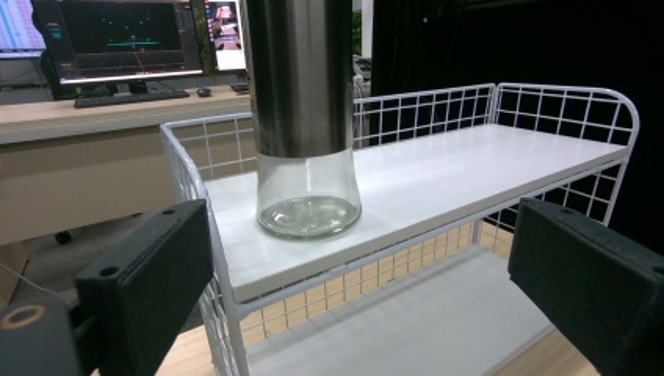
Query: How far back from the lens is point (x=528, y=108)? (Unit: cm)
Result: 105.8 centimeters.
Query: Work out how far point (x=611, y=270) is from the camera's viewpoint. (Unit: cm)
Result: 6.7 centimeters.
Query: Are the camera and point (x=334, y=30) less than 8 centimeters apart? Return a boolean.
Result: False
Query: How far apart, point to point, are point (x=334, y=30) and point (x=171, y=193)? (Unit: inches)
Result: 56.7 inches.
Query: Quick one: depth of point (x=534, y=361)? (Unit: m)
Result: 0.347 meters.
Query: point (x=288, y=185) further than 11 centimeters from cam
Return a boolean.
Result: True
